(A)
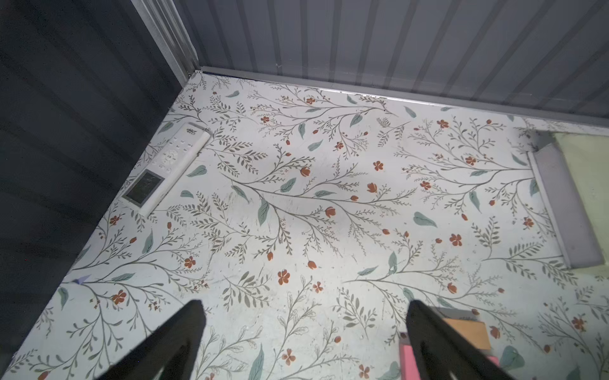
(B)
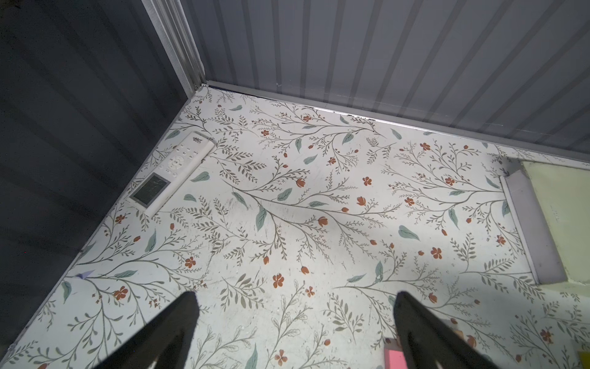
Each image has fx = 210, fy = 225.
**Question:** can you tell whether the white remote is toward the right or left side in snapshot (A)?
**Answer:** left

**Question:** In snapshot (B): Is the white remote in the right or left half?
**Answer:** left

